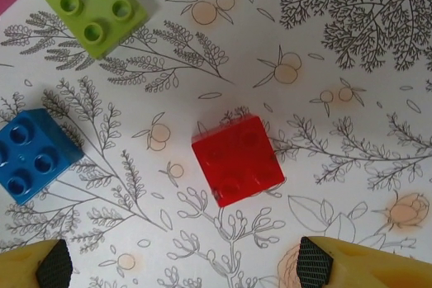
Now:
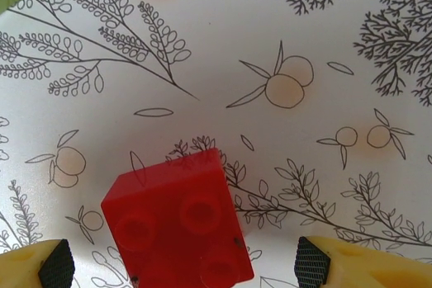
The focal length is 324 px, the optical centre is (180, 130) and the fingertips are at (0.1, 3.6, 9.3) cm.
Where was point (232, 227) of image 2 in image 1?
[268, 149]
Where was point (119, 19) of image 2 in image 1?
[185, 43]
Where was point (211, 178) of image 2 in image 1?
[252, 121]
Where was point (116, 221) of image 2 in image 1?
[202, 153]
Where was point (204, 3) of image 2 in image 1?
[233, 29]
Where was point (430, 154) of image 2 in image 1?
[378, 101]
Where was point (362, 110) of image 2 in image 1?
[333, 80]
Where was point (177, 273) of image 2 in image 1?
[240, 181]
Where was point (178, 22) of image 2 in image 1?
[219, 41]
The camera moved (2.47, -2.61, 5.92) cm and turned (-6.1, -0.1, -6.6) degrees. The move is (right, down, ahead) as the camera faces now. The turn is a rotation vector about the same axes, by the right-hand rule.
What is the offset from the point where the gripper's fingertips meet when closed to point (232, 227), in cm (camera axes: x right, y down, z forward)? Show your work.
Match in image 1: (268, 149)
Lens distortion: small
Without the rotation = (268, 149) rotated by (6.1, 0.1, 6.6) degrees = (268, 125)
Shift in y = 125 - 227 = -102 px
Pixels from centre = 125 - 130 = -5 px
Depth = (focal length × move down - pixels from centre × move ahead) / shift = (324 × (-2.61) - (-5) × 5.92) / (-102) = (-845.64 - (-29.6)) / (-102) = -816.04 / (-102) = 8.0 cm
Right of the camera = (x - centre x) × depth / focal length = (232 - 180) × 8.0 / 324 = 1.3 cm
Down from the camera = (y - centre y) × depth / focal length = (227 - 130) × 8.0 / 324 = 2.4 cm
From the fingertips = (right, down, depth) - fingertips = (1.3, 2.4, 8.0) - (0.1, 3.6, 9.3) = (1.2, -1.2, -1.3) cm
Between the fingers? maybe
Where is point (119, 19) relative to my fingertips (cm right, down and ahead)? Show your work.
Match in image 1: (185, 43)
Lens distortion: small
Without the rotation = (185, 43) rotated by (6.1, 0.1, 6.6) degrees = (198, 6)
Shift in x = 198 - 119 = 79 px
Pixels from centre = 198 - 180 = 18 px
Depth = (focal length × move right - pixels from centre × move ahead) / shift = (324 × 2.47 - 18 × 5.92) / 79 = (800.28 - 106.56) / 79 = 693.72 / 79 = 8.8 cm
Right of the camera = (x - centre x) × depth / focal length = (119 - 180) × 8.8 / 324 = -1.7 cm
Down from the camera = (y - centre y) × depth / focal length = (19 - 130) × 8.8 / 324 = -3.0 cm
From the fingertips = (right, down, depth) - fingertips = (-1.7, -3.0, 8.8) - (0.1, 3.6, 9.3) = (-1.8, -6.6, -0.5) cm
Between the fingers? no
